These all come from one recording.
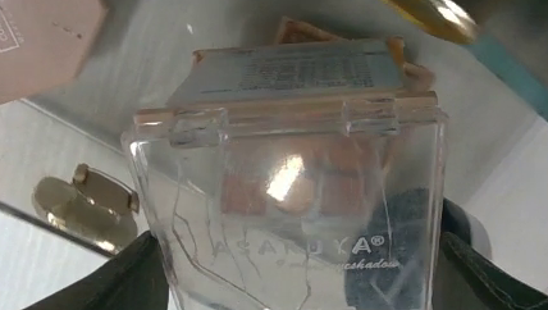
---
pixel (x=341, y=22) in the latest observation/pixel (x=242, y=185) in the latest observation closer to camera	Pixel (x=242, y=185) in the latest observation
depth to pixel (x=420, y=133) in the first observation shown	5 inches
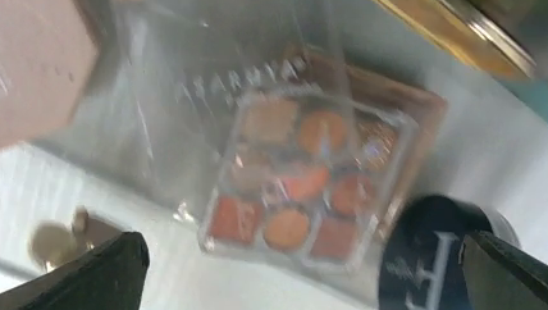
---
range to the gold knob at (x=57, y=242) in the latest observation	7 inches
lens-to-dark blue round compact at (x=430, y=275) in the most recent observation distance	8 inches
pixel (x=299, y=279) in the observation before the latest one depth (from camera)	6 inches
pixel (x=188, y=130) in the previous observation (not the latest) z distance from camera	5 inches
